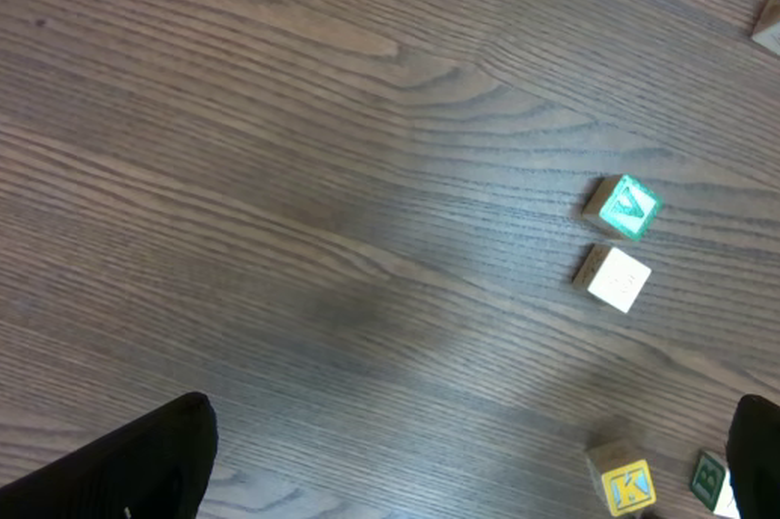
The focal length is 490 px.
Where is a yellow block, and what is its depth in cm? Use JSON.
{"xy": [629, 488], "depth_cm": 29.7}
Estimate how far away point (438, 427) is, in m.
0.315
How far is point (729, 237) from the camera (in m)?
0.326
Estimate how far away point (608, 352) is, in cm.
32.3
